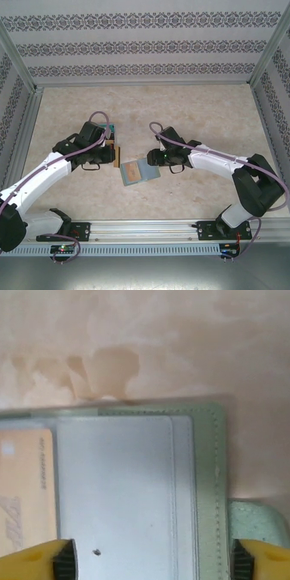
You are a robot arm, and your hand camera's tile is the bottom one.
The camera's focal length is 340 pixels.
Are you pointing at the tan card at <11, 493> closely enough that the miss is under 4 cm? No.
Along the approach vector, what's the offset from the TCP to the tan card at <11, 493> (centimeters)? 7.4
